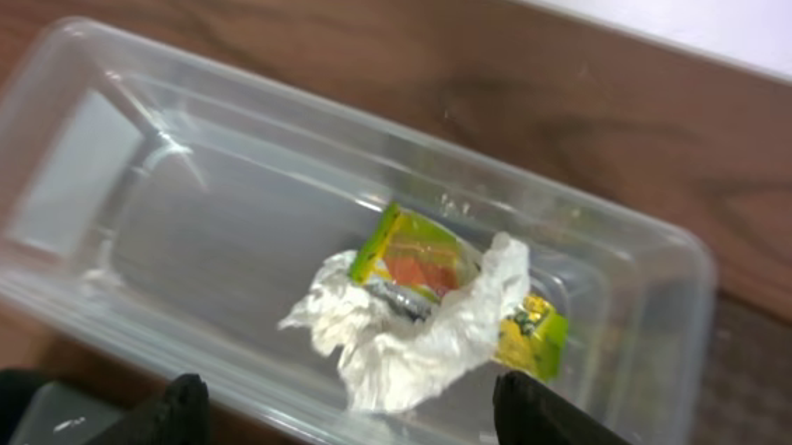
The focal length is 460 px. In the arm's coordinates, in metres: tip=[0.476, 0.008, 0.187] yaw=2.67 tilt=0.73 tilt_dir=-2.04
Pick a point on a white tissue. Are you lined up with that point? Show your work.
White tissue: at (405, 360)
Where the gripper would land if it went straight down: (343, 376)
Offset right in the picture ~ 0.032 m
Offset up in the picture ~ 0.010 m
Picture right, in the arm's axes = (cos(yaw), sin(yaw)) = (cos(2.67), sin(2.67)) = (-0.891, 0.454)
Picture up, in the arm's axes = (-sin(yaw), cos(yaw)) = (-0.454, -0.891)
Move = offset right * picture right + offset up * picture up = 0.032 * (-0.891, 0.454) + 0.010 * (-0.454, -0.891) = (-0.033, 0.006) m
Goal = tip + move = (0.476, 0.008) + (-0.033, 0.006) = (0.443, 0.014) m
Length of the move = sqrt((-0.033)**2 + 0.006**2) = 0.034 m
Lined up (within 0.02 m)? 0.034 >= 0.02, so no
